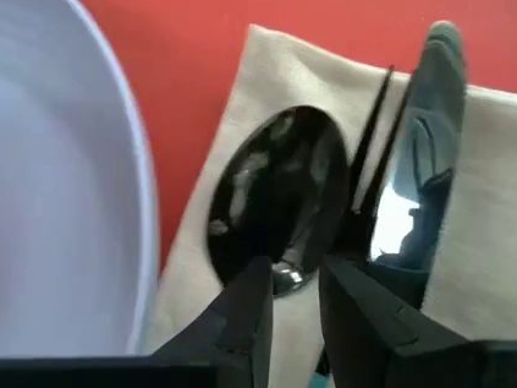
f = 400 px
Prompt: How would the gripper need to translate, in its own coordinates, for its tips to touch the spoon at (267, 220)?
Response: I'd say 0.7 cm left, 0.8 cm up and 1.6 cm forward.

